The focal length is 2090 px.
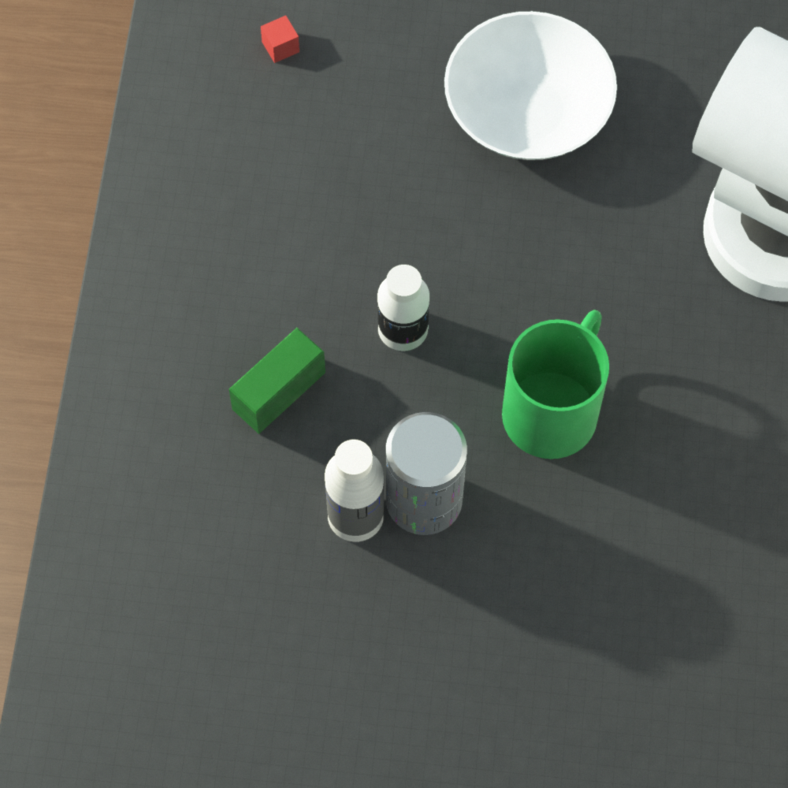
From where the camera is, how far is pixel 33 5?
298.9 cm

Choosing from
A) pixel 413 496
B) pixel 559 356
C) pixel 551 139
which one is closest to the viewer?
pixel 413 496

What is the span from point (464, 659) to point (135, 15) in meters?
0.712

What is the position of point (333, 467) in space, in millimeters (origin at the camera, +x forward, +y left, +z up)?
(1700, 49, -60)

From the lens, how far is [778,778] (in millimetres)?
1710

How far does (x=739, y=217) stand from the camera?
1.881m

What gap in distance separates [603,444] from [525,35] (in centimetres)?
41.0

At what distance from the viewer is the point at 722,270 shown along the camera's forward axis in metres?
1.886

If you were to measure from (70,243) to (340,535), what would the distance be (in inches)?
45.82

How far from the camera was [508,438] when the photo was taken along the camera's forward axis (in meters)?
1.831

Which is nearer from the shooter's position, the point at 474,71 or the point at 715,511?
the point at 715,511

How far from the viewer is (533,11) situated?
6.599 ft

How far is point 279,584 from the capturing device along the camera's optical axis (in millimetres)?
1776

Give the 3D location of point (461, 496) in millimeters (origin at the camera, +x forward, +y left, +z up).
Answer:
(1765, -57, -87)

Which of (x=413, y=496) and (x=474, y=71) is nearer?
(x=413, y=496)

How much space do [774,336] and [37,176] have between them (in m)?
1.328

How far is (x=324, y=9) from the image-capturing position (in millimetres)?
2012
